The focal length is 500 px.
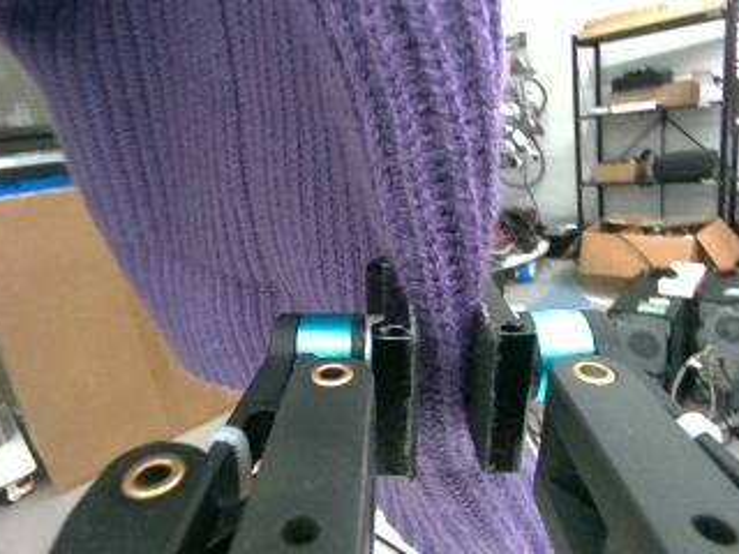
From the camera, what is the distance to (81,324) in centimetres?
154.7

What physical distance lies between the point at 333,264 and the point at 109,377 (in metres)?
1.737

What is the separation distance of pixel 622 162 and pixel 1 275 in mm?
2814

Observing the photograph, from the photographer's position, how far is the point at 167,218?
0.160 metres

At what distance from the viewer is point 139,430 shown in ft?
5.594

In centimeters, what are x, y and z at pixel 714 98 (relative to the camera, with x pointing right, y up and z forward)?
(162.2, 84.2, 230.8)

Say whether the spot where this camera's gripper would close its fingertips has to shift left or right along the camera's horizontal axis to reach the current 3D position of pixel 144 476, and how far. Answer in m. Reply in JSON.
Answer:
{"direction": "left", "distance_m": 0.036}

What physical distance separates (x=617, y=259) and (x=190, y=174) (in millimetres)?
2498

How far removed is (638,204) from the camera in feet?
9.532

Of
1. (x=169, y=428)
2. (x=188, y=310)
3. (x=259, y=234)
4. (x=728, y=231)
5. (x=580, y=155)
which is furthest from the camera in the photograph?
(x=580, y=155)

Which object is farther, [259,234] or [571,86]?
[571,86]

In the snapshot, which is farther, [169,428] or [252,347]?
[169,428]

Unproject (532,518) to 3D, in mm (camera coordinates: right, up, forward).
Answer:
(41, -61, 125)

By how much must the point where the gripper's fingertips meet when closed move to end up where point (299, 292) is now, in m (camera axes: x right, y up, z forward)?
(-0.032, 0.002, 0.039)

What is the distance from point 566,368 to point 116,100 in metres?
0.130

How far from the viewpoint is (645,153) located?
2851 mm

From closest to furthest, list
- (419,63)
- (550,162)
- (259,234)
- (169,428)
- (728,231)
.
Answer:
(419,63), (259,234), (169,428), (728,231), (550,162)

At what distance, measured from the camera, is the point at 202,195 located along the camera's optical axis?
0.147m

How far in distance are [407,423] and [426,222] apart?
35 mm

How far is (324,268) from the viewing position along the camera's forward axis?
0.434 feet

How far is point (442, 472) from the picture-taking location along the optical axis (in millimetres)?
112

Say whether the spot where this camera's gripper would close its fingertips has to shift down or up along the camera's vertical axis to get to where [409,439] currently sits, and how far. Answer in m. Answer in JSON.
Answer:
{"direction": "down", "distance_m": 0.022}

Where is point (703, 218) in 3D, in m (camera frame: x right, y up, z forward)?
(1.735, 0.307, 2.562)

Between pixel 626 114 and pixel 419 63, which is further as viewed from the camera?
pixel 626 114

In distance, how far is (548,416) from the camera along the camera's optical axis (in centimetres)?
7.5

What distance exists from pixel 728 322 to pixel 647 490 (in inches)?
64.73

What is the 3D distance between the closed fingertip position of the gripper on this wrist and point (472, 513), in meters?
0.054
